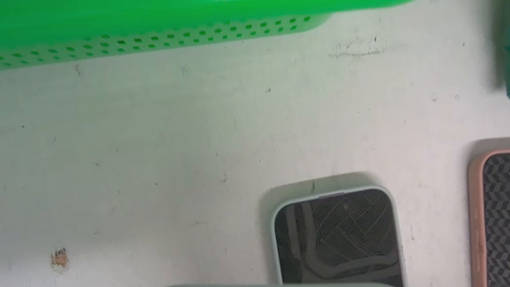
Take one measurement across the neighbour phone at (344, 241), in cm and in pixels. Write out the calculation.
Real span ≈ 7.4 cm
Edge pixels: (274, 248), (398, 236)
Span in pixels = sqrt((398 - 274)^2 + (248 - 236)^2) = 125 px
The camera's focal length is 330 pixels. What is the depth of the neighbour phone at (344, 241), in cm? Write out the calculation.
Depth = focal length * real span / span in pixels = 330 * 7.4 / 125 = 19.5 cm
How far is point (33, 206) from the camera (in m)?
0.177
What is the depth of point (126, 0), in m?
0.095
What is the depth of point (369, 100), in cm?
19.9
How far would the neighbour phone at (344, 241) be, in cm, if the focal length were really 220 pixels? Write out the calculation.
Depth = focal length * real span / span in pixels = 220 * 7.4 / 125 = 13.0 cm
